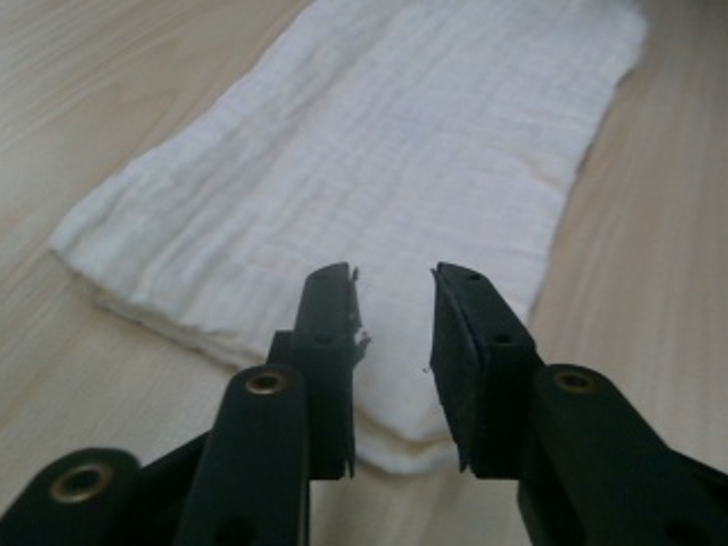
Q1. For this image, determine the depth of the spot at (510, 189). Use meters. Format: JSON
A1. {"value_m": 0.201}

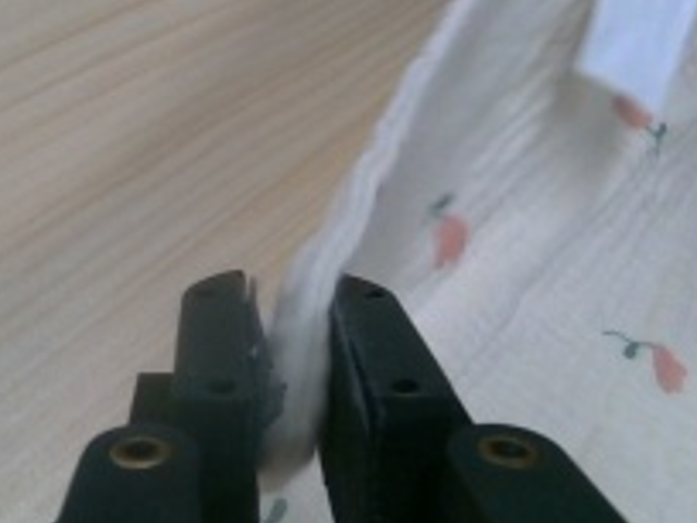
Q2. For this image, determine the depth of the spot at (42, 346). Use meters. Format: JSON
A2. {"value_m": 0.166}

